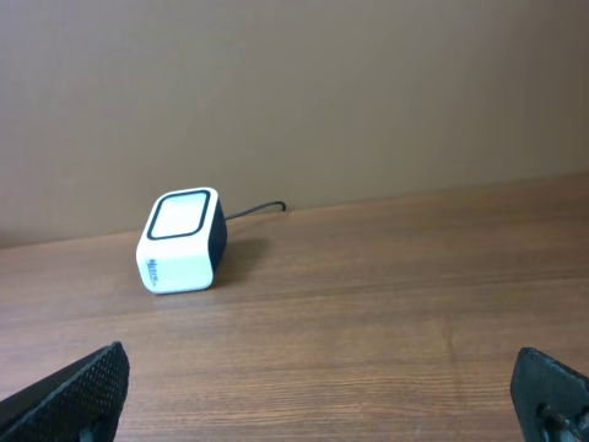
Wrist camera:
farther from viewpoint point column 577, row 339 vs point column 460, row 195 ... Point column 460, row 195.
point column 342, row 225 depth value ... 56.2 cm.
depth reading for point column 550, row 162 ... 56.3 cm.
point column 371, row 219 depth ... 56.1 cm.
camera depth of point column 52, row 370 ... 40.6 cm.
